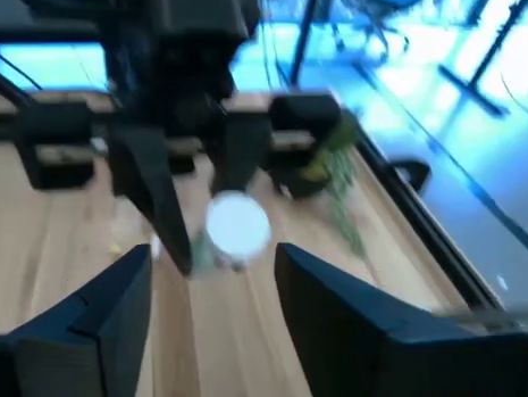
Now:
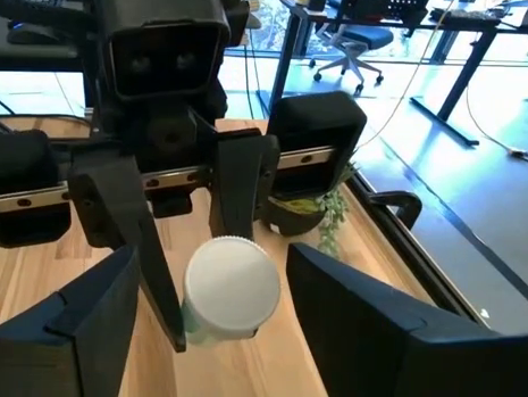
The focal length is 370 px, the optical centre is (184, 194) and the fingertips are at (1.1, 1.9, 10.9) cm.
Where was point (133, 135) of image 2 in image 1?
[160, 111]
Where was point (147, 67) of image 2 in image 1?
[179, 58]
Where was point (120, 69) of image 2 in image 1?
[159, 62]
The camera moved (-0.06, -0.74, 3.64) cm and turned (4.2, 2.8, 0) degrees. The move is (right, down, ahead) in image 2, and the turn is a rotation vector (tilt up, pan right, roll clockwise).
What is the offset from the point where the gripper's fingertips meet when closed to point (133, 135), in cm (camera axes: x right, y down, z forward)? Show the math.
Same point in image 1: (160, 111)
Lens distortion: small
Corrected for the turn = (160, 111) rotated by (-4.2, -2.8, 0) degrees = (142, 139)
Parallax in x = 142 − 133 = 9 px, too small to triangulate
Depth ≈ 17.2 cm
Right of the camera = (x − centre x) × depth / focal length = (133 − 184) × 17.2 / 370 = -2.4 cm
Down from the camera = (y − centre y) × depth / focal length = (135 − 194) × 17.2 / 370 = -2.7 cm
Offset = (right, down, depth) − fingertips = (-2.4, -2.7, 17.2) − (1.1, 1.9, 10.9) = (-3.5, -4.6, 6.3) cm
Would closing now pinch that exact spot? no
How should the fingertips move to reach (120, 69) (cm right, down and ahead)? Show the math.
Same point in image 1: (159, 62)
Lens distortion: too large to triangulate
Depth ≈ 15.1 cm
Right of the camera = (x − centre x) × depth / focal length = (120 − 184) × 15.1 / 370 = -2.6 cm
Down from the camera = (y − centre y) × depth / focal length = (69 − 194) × 15.1 / 370 = -5.1 cm
Offset = (right, down, depth) − fingertips = (-2.6, -5.1, 15.1) − (1.1, 1.9, 10.9) = (-3.7, -7.0, 4.2) cm
Would closing now pinch that exact spot? no
